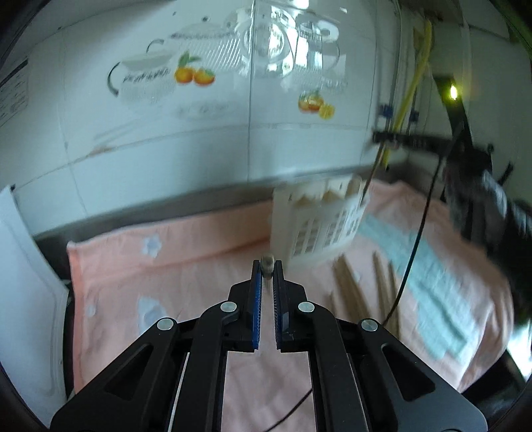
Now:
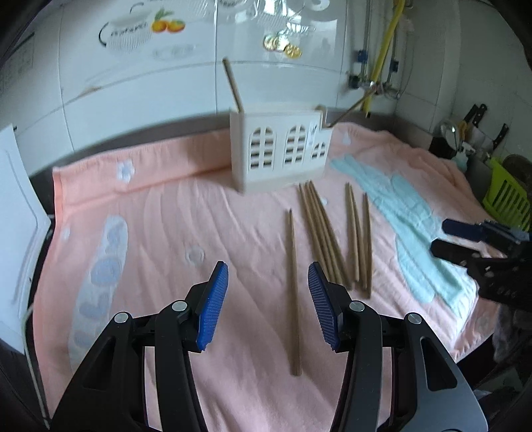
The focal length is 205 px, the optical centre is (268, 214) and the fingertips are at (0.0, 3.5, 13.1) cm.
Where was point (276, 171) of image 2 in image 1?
[315, 253]
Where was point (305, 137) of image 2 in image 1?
[344, 219]
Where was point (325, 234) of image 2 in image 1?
[360, 312]
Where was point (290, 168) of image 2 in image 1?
[327, 248]
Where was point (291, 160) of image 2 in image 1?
[330, 241]
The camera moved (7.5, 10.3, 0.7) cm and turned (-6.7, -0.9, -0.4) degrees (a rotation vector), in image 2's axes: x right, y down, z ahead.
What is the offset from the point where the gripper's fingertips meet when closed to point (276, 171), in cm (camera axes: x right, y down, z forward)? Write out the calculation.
In image 1: (315, 253)
Lens distortion: small
Without the rotation = (315, 253) rotated by (6.7, 0.9, 0.4) degrees = (317, 229)
Parallax in y = 229 − 171 = 58 px
Pixels from centre = 229 − 214 = 15 px
Depth = (focal length × move down − pixels from centre × move ahead) ÷ parallax = (205 × 10.3 − 15 × 0.7) ÷ 58 = (2111.5 − 10.5) ÷ 58 = 2101 ÷ 58 = 36.2 cm
Right of the camera = (x − centre x) × depth ÷ focal length = (276 − 268) × 36.2 ÷ 205 = 1.4 cm
Down from the camera = (y − centre y) × depth ÷ focal length = (171 − 214) × 36.2 ÷ 205 = -7.6 cm
From the fingertips = (right, down, depth) − fingertips = (1.4, -7.6, 36.2) − (0.0, 3.5, 13.1) = (1.4, -11.1, 23.1) cm
Is that point where the fingertips would close? no
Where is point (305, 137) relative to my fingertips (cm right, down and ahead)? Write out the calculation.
In image 1: (344, 219)
Lens distortion: too large to triangulate
Estimated depth ≈ 33.0 cm
Right of the camera ≈ 6.3 cm
Down from the camera ≈ -13.3 cm
From the fingertips = (right, down, depth) − fingertips = (6.3, -13.3, 33.0) − (0.0, 3.5, 13.1) = (6.3, -16.8, 19.9) cm
Is that point where the fingertips would close? no
